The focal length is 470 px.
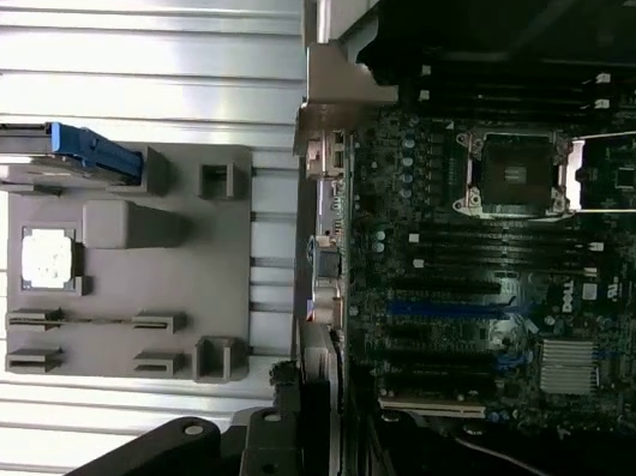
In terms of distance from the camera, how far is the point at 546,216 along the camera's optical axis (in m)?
0.400

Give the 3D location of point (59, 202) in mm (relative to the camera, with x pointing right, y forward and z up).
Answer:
(-232, 411, 32)

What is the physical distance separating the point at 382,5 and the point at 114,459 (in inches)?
10.12

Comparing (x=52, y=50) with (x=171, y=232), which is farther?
(x=52, y=50)

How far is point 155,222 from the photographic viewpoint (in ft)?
1.103

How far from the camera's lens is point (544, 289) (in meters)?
0.403

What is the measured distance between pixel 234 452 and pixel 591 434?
407 mm

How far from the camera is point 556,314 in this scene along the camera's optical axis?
0.404 m

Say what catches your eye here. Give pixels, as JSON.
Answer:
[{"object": "gpu", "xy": [319, 453]}]

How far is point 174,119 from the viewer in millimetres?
419

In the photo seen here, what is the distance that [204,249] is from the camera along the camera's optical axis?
415 millimetres

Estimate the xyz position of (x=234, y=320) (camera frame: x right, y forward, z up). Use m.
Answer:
(-0.074, 0.415, -0.073)

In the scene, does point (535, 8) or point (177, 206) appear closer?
point (535, 8)

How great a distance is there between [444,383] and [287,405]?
314 millimetres

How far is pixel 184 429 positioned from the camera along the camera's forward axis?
99 mm

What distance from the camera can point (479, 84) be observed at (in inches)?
15.81

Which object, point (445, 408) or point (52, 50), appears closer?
point (445, 408)

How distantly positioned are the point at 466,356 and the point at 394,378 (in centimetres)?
6.3
